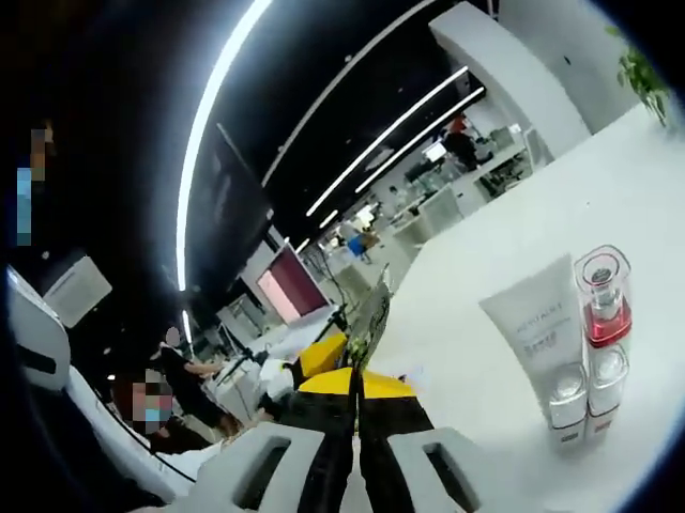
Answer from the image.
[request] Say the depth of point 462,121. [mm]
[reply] 3881 millimeters.
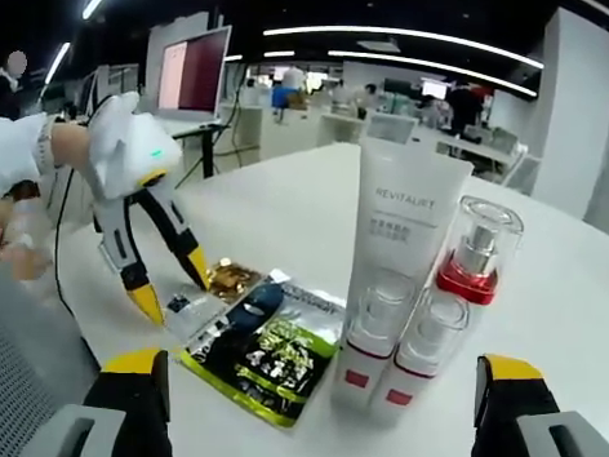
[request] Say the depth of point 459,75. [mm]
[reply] 3876 millimeters.
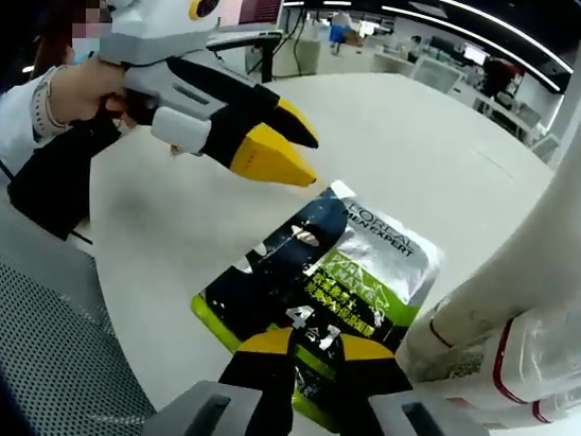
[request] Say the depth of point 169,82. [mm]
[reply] 94 millimeters.
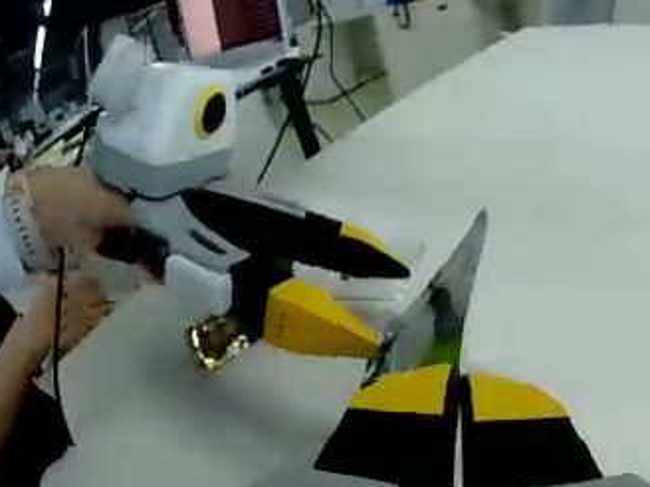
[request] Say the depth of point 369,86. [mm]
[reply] 3467 millimeters.
